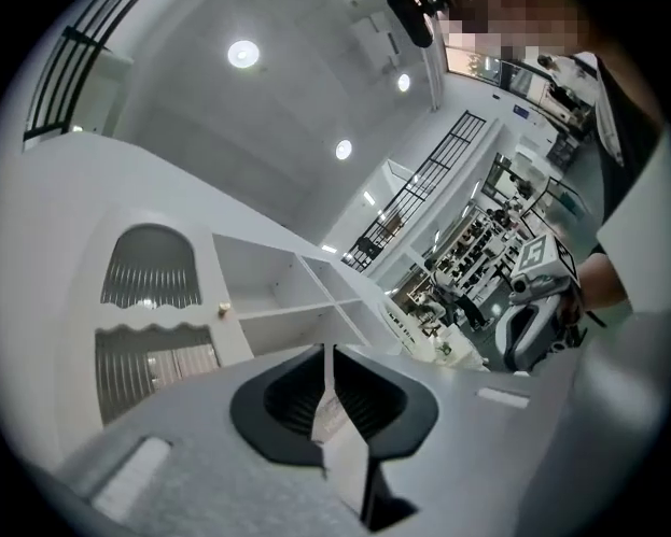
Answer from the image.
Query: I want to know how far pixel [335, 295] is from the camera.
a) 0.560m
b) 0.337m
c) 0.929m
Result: c
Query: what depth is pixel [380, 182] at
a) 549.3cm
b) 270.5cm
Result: a
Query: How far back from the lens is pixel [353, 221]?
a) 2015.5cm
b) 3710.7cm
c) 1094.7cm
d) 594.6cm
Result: d
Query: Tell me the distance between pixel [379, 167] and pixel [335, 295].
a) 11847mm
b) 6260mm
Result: b
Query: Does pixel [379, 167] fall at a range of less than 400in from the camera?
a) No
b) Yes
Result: b
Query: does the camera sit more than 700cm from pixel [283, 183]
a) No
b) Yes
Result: a
